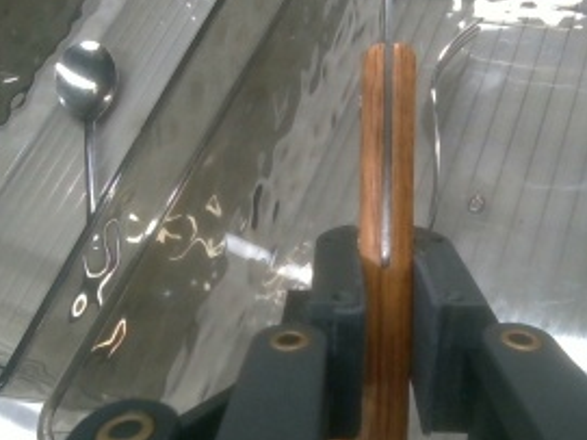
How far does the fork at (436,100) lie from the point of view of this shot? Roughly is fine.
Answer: 22cm
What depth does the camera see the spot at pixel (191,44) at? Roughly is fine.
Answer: 17cm
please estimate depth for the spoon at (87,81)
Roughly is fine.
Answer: 27cm
